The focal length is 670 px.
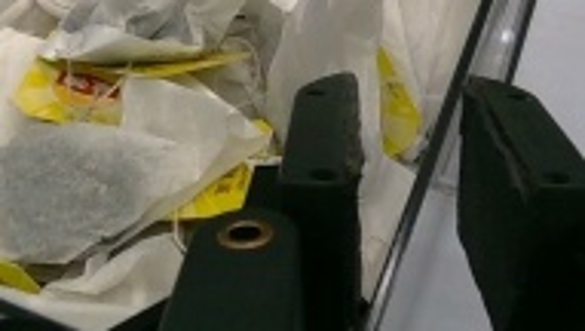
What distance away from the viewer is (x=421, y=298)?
0.188 metres

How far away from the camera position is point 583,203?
0.236ft

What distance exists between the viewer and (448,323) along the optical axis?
0.184 metres

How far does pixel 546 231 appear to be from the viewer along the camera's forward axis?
0.073 m

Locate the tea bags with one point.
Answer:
(166, 35)

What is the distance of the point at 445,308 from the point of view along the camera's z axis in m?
0.187

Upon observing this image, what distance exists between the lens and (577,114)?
9.15 inches

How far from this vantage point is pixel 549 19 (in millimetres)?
268

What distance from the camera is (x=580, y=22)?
26.7 cm
